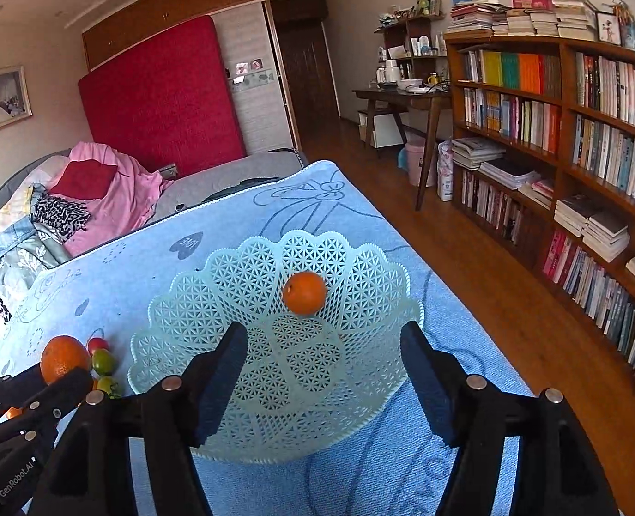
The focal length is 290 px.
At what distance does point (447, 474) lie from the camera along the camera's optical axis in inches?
4.89

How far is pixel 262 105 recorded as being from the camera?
2.935m

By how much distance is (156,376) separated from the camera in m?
0.173

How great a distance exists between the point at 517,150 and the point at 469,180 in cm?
39.0

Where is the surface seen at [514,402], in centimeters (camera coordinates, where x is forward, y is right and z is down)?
(6.3, 6.0, 4.4)

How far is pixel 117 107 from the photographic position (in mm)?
2270

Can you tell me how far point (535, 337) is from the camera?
87.1 centimetres

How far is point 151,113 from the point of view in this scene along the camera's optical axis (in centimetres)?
240.2

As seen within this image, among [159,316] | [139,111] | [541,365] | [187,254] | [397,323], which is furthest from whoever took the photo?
[139,111]

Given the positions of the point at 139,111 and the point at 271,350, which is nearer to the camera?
the point at 271,350

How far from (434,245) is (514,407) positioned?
153.4 centimetres

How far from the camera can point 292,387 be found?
19.6 cm

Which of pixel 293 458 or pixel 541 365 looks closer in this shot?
pixel 293 458

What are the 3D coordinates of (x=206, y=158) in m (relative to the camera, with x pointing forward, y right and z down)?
(2.775, -1.206, -1.074)

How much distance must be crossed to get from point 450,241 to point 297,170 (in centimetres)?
99.4

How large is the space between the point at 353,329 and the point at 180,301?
0.158 meters

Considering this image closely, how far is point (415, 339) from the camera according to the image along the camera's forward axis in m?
0.098

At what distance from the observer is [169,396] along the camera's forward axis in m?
0.066

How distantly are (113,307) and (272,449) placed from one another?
0.337 meters

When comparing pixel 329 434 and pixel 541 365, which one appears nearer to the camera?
pixel 329 434

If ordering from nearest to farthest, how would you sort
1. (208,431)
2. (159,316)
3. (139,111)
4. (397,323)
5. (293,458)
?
(208,431) < (293,458) < (397,323) < (159,316) < (139,111)

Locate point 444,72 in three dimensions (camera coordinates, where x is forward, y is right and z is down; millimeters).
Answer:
(1609, 929, -1359)

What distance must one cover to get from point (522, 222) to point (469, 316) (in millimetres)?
1341
